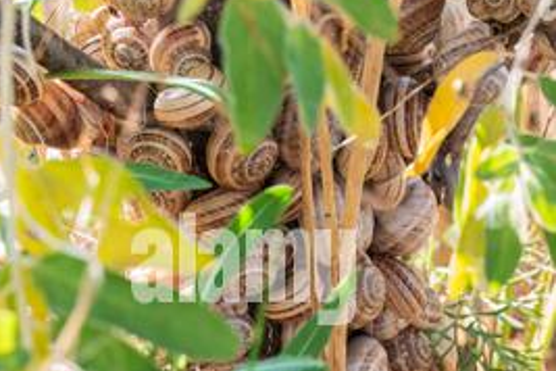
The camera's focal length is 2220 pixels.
Compute the real length of the striped snail shell @ (161, 159). A rough figure will do. Write numbers in words.
Answer:
Two centimetres.
depth of the striped snail shell @ (161, 159)
A rough figure will do. Write numbers in words.
Answer:
Forty-nine centimetres.
